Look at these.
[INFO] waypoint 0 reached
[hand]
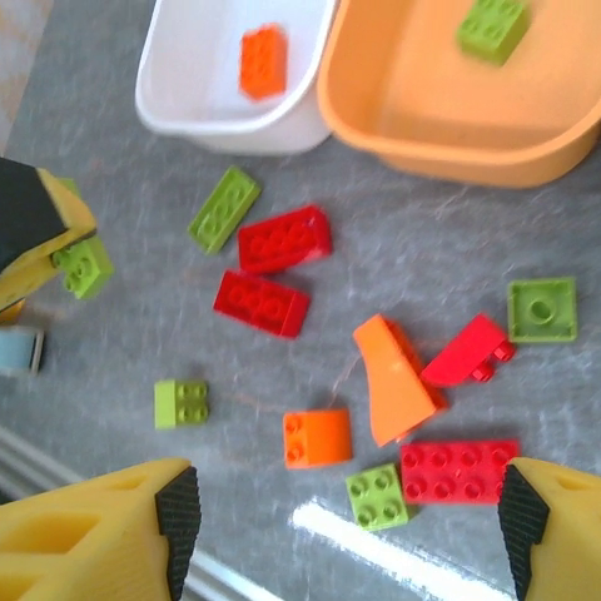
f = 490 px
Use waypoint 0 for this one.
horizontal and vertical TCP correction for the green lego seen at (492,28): Right 87 millimetres; up 90 millimetres.
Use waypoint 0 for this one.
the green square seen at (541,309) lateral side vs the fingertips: Right.
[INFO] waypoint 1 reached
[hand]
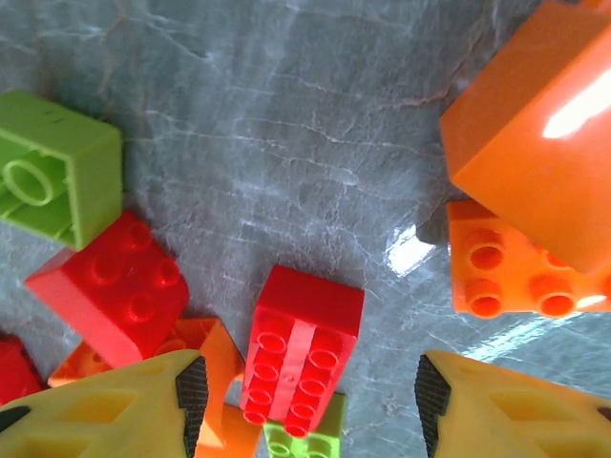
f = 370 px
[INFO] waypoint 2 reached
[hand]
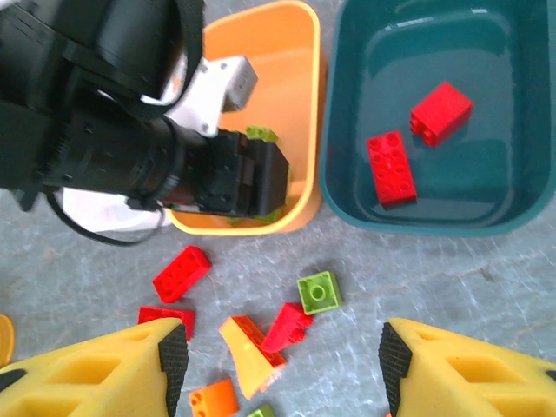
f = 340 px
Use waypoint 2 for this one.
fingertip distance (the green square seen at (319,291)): 224 millimetres.
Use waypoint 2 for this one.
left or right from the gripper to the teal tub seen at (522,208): Right.
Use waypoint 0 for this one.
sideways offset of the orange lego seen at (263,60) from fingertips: Left 64 millimetres.
